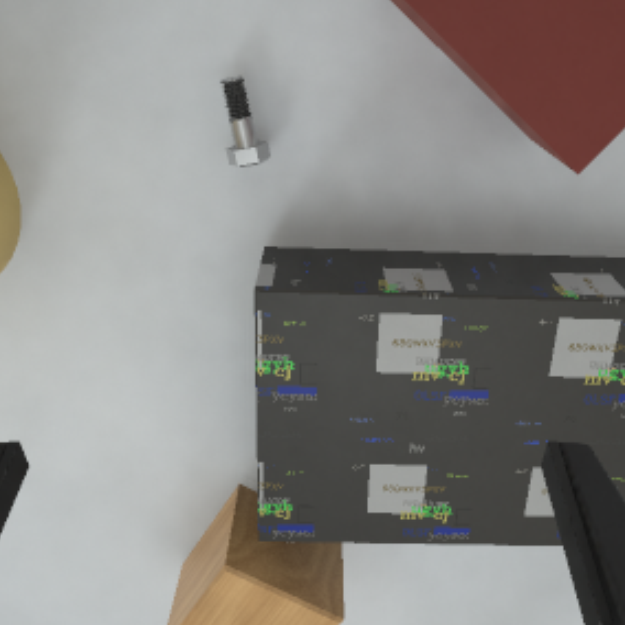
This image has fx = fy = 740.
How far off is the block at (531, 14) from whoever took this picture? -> About 0.190 meters.
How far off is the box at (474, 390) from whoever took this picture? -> About 0.246 meters.
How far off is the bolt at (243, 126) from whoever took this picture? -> About 0.247 meters.
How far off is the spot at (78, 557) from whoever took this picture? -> About 0.332 meters.
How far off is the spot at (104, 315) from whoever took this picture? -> About 0.286 meters.
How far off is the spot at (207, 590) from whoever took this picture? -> About 0.273 meters.
